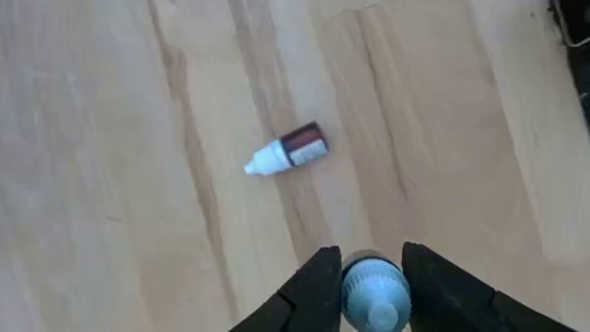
depth from camera for the spot at (36,83)
Approx. 255 millimetres.
From the camera, how far is the spot at (418,71)?
Approx. 224 millimetres.
Length of the straight line joining the pale blue cap at (374,300) and the spot at (418,71)?
Approx. 175 millimetres.
What depth does the camera see the spot at (192,9) at?
Approx. 246 millimetres.
